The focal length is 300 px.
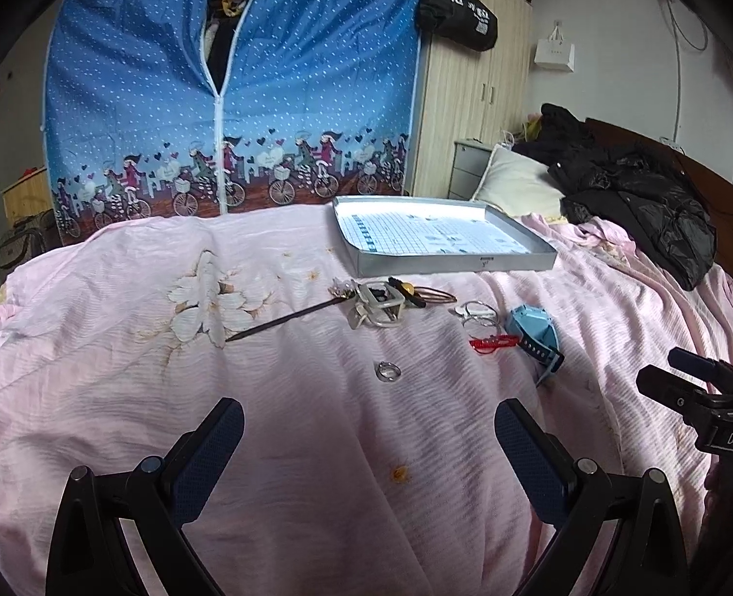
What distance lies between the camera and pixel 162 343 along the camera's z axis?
0.222 metres

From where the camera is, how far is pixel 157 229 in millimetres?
446

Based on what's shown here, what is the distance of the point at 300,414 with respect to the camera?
0.631ft

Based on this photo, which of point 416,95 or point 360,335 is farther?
point 416,95

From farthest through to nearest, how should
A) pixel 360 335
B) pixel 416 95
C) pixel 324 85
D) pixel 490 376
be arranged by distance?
pixel 416 95 > pixel 324 85 > pixel 360 335 > pixel 490 376

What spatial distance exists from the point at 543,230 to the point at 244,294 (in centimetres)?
72.7

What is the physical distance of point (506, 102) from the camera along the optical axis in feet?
4.012

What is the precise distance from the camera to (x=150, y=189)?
0.803 metres

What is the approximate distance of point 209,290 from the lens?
283 mm

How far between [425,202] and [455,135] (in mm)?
941

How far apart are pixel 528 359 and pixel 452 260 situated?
172mm

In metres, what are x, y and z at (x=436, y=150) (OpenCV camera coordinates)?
(0.332, -0.707, 1.269)

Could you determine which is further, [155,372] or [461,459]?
[155,372]

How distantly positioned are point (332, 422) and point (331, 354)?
80 mm

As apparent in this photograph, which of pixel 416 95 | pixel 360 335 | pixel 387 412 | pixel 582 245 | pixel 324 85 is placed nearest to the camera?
pixel 387 412

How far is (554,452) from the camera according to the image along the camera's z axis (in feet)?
0.212

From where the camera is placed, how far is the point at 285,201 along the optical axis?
1065 mm

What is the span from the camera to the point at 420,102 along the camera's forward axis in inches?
43.53

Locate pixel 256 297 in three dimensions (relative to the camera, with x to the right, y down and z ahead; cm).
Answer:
(-12.2, -0.2, 31.4)

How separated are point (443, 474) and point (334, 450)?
0.066 meters

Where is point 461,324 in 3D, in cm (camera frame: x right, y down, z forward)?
(9.7, 2.7, 29.2)

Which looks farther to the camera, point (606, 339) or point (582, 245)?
point (582, 245)

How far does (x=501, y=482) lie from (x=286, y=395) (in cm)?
16.1
